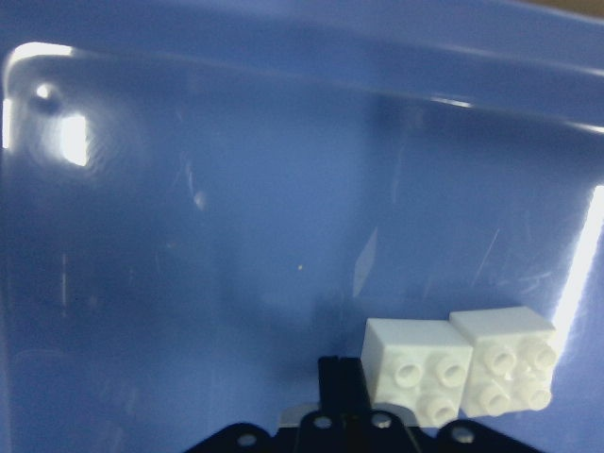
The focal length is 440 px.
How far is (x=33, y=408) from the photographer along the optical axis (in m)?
0.15

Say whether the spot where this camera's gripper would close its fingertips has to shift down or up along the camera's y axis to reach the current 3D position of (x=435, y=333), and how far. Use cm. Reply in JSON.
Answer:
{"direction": "up", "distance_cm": 2.1}

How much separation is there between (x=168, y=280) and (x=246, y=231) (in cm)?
3.0

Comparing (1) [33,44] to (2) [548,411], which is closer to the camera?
(1) [33,44]

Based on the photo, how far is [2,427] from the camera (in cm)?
14.7

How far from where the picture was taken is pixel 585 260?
16.8cm

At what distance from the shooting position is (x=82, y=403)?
15.1cm

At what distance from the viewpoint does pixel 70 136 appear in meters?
0.13

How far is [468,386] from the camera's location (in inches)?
5.93

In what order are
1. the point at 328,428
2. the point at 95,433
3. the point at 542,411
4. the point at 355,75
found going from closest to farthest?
the point at 328,428 → the point at 355,75 → the point at 95,433 → the point at 542,411

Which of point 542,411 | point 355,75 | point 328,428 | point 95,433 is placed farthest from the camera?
point 542,411

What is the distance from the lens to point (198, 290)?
14.6cm

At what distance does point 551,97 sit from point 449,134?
0.03 m

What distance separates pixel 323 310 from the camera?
156mm

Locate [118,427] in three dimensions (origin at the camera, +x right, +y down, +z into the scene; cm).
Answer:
(-6.6, 7.1, 15.6)

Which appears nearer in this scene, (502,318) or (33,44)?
(33,44)

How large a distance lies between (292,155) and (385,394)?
0.278 ft

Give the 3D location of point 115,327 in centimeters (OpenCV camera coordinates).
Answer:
(-6.3, 3.3, 14.5)

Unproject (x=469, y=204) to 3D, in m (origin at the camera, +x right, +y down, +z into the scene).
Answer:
(0.058, -0.008, 0.154)

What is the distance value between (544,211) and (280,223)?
96 mm

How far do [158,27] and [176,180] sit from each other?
0.04m

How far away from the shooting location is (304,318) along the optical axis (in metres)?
0.16

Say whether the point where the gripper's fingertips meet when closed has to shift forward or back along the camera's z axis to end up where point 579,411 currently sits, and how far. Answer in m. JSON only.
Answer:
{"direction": "forward", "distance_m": 0.029}

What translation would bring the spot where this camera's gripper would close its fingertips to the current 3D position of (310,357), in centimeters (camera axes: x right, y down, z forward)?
(-1.0, -1.0, 0.0)

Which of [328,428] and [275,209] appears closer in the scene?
[328,428]

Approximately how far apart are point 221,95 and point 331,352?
0.10 m

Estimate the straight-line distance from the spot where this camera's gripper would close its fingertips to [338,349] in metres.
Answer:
0.01
